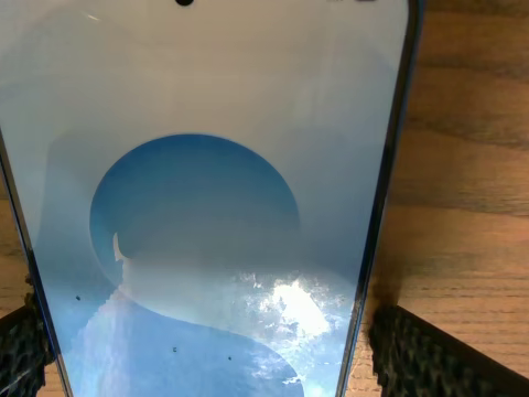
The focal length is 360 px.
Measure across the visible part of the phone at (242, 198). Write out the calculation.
Physical size: about 7.5 cm
Opposite edges: (10, 198), (385, 198)
Apparent size = 385 - 10 = 375 px
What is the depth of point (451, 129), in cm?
7.3
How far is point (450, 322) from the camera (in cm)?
9.6
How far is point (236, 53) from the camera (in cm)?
5.9
